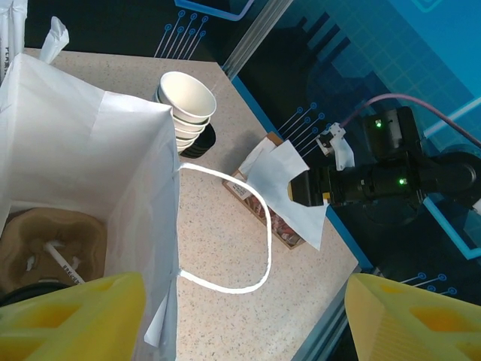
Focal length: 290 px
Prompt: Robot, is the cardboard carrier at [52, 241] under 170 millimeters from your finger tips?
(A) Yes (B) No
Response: (B) No

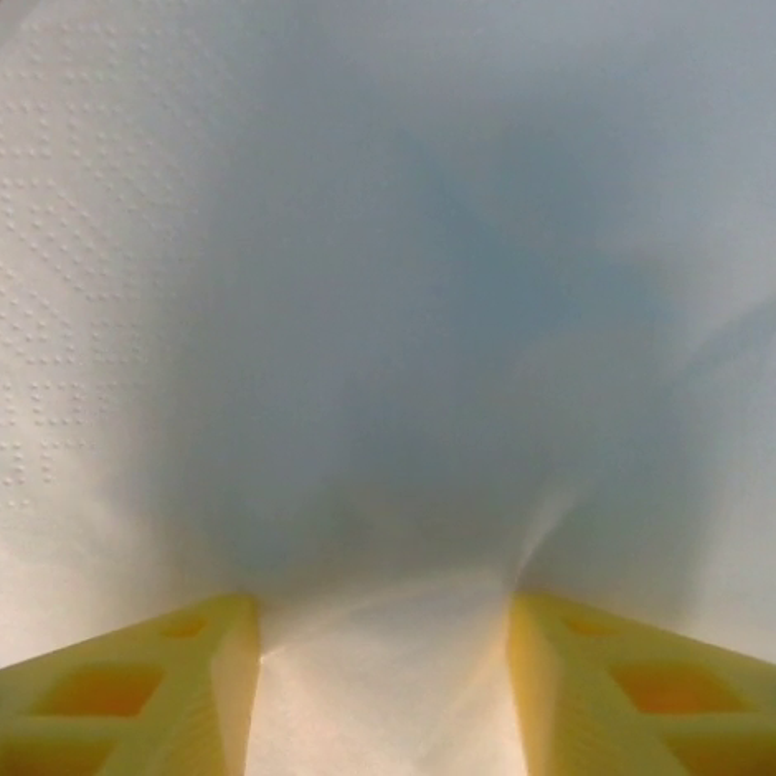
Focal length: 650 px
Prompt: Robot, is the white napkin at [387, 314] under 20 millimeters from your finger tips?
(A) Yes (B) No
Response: (B) No

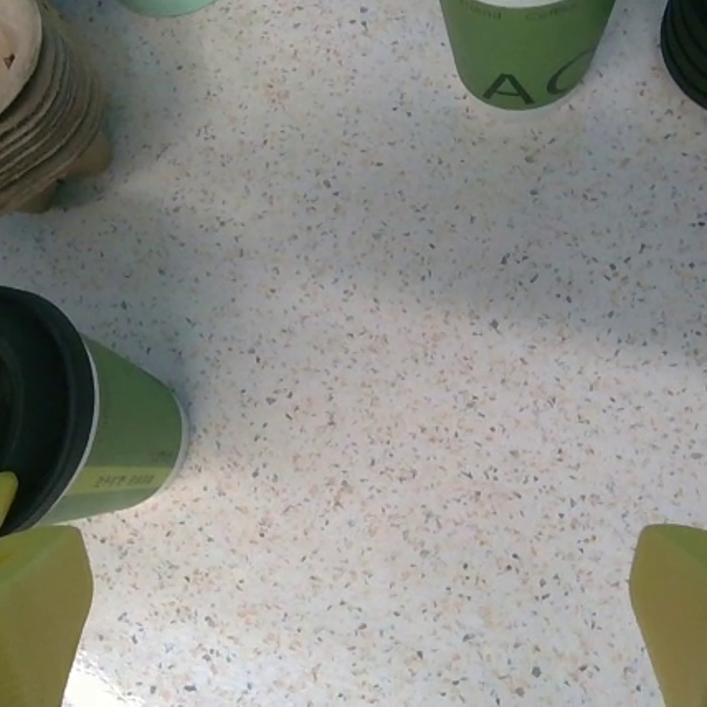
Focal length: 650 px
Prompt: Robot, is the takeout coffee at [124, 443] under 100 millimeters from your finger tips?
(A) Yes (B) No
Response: (B) No

